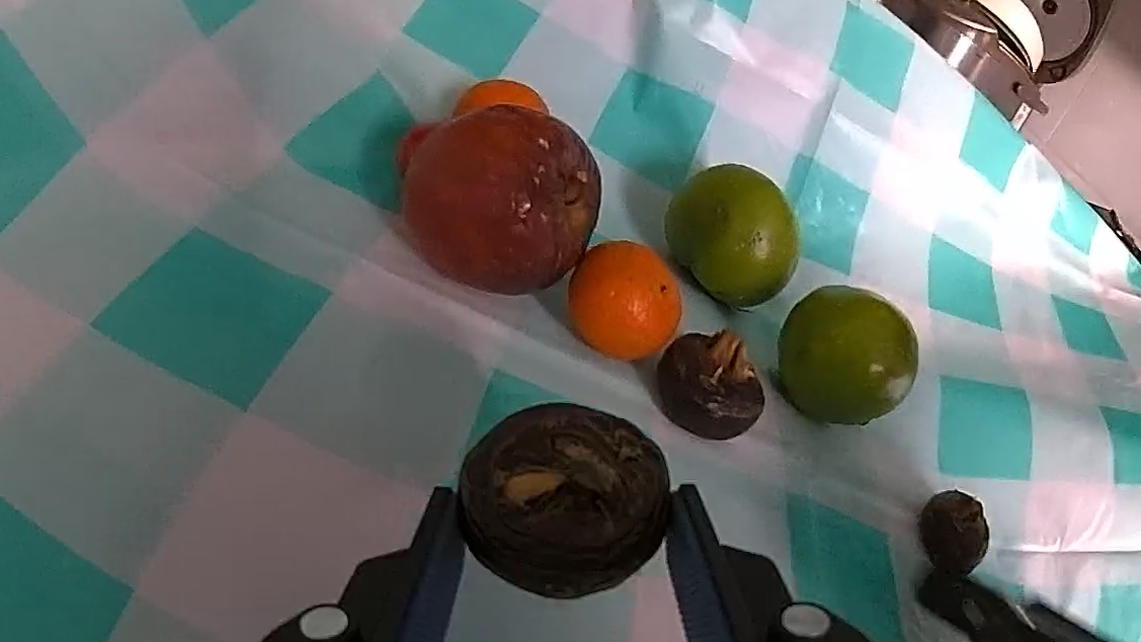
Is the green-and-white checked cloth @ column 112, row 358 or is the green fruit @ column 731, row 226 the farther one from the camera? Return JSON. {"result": "green fruit"}
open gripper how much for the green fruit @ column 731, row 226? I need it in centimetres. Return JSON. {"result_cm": 6.4}
